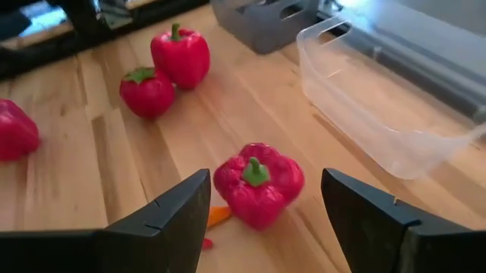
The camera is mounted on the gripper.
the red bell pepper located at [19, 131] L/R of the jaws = Left.
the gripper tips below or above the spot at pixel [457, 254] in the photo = Above.
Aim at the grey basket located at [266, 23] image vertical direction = Up.
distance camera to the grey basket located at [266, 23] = 36 cm.
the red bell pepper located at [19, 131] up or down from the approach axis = Down.
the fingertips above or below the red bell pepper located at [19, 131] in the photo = Below.
